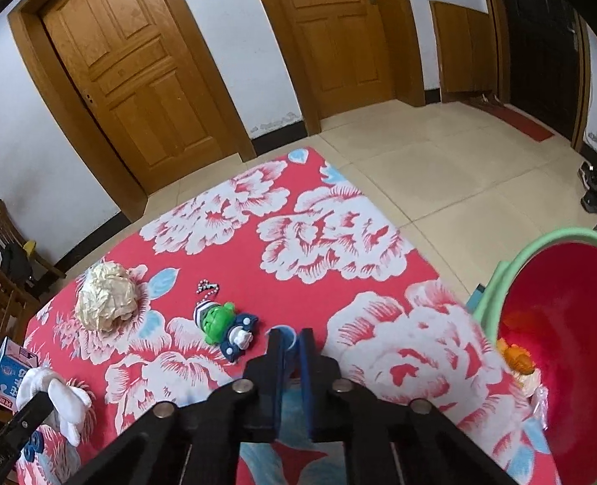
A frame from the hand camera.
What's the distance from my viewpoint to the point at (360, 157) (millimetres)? 1273
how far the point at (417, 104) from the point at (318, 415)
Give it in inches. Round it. 83
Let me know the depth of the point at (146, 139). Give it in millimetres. 1458
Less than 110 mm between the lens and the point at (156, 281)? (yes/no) no
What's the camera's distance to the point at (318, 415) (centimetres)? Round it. 7
